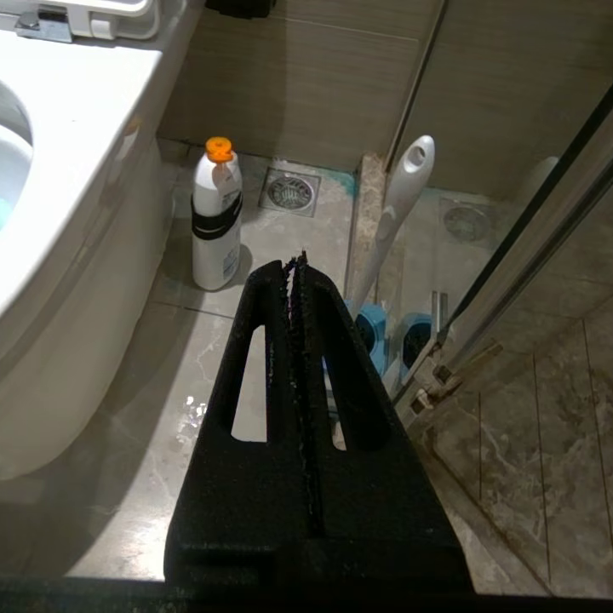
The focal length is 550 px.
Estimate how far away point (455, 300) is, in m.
0.43
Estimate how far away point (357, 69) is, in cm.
84.7
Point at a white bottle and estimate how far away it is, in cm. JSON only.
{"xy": [217, 180], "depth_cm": 67.6}
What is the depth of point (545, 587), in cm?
64.8
